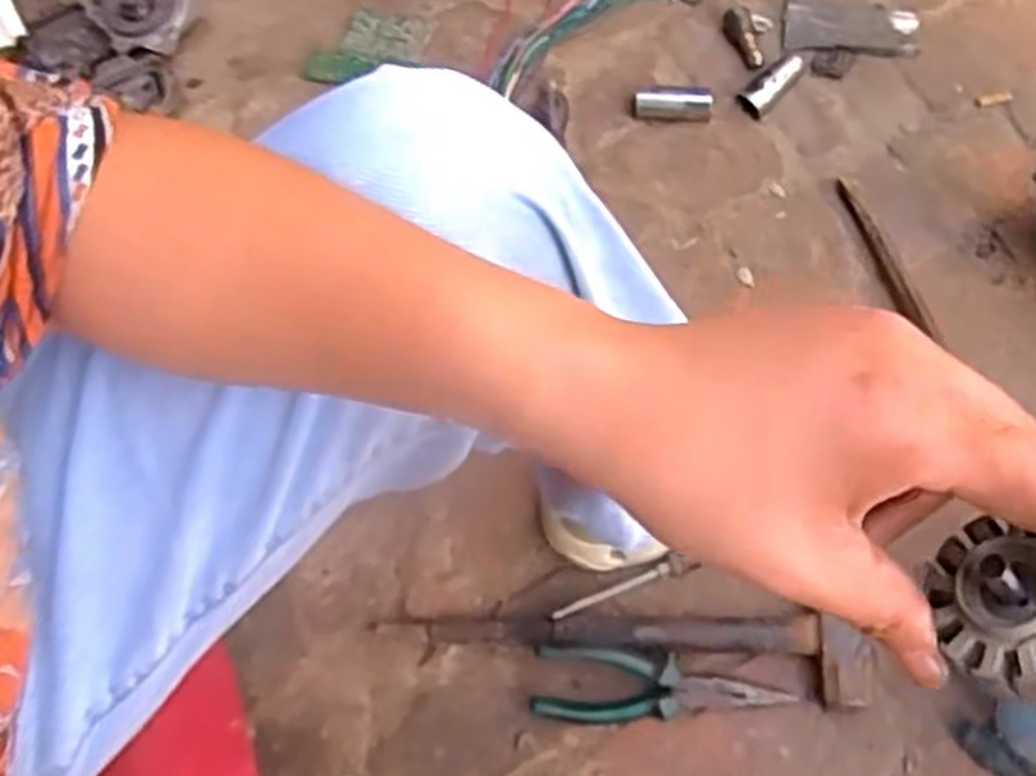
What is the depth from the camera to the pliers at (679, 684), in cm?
71.8
